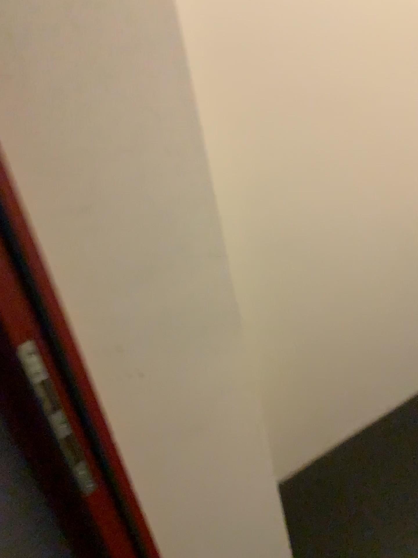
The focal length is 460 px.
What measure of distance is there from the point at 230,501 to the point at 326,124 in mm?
937

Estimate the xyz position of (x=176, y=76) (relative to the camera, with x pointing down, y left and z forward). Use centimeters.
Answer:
(-26, 4, 62)

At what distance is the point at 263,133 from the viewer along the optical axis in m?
1.15

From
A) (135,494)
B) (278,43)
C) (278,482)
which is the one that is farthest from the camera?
(278,482)

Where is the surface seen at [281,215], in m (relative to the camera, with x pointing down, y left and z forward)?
(-0.15, -0.20, 1.25)

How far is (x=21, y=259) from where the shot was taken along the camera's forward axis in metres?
0.48

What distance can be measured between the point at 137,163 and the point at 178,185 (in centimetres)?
8

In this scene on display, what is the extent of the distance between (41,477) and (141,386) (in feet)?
0.58

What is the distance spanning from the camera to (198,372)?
0.73m

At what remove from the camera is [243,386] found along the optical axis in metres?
0.83

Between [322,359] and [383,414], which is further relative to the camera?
[383,414]

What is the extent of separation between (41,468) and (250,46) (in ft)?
3.14

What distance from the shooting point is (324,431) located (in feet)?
5.24

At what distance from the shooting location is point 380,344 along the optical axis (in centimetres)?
161

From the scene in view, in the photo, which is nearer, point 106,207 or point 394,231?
point 106,207

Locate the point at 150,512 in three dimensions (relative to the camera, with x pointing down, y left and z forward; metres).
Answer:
(0.36, 0.09, 0.70)

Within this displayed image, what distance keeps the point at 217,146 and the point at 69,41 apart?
63 cm

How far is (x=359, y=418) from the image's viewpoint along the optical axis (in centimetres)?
167

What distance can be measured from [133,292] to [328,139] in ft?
2.80

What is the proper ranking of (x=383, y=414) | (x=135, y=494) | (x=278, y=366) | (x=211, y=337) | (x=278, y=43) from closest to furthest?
(x=135, y=494)
(x=211, y=337)
(x=278, y=43)
(x=278, y=366)
(x=383, y=414)

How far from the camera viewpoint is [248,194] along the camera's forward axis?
1.18 m

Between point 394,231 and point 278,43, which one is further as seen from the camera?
point 394,231

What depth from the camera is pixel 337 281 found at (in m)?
1.42
